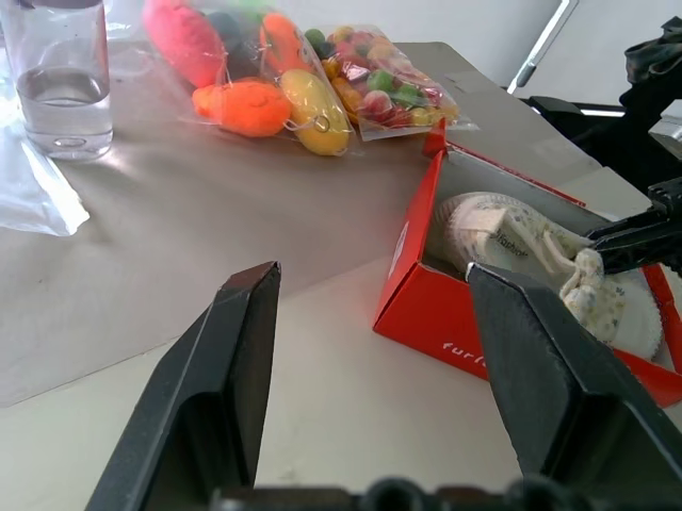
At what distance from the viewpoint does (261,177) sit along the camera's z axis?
0.355 metres

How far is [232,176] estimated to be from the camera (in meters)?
0.346

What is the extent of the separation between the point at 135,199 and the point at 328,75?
25.9cm

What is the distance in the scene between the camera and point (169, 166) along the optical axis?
0.332 metres

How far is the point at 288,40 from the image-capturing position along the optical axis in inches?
15.19

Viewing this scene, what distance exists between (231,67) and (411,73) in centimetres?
20.6

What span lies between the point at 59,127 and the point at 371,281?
0.240m

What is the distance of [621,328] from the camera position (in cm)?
26.6

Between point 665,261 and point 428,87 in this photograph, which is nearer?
point 665,261

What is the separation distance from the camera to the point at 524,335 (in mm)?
75

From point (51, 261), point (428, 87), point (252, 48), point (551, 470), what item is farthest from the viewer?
point (428, 87)

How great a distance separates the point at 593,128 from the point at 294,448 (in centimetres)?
89.8

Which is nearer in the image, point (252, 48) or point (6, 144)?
point (6, 144)

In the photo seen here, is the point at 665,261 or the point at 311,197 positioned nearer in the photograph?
the point at 665,261

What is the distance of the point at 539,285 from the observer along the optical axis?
0.268 feet

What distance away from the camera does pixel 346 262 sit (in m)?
0.323

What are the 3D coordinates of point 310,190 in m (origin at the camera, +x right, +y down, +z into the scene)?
(-0.027, -0.059, 0.365)

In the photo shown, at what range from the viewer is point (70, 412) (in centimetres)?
20.6

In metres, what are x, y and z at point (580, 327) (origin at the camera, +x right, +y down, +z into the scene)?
(0.039, 0.011, 0.070)

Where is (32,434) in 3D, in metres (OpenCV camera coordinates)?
(-0.146, 0.083, 0.196)

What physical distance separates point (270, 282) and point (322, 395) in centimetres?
17.8

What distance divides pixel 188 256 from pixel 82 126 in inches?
4.58

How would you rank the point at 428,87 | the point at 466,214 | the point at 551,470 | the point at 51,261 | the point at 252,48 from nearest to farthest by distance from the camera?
the point at 551,470, the point at 51,261, the point at 466,214, the point at 252,48, the point at 428,87
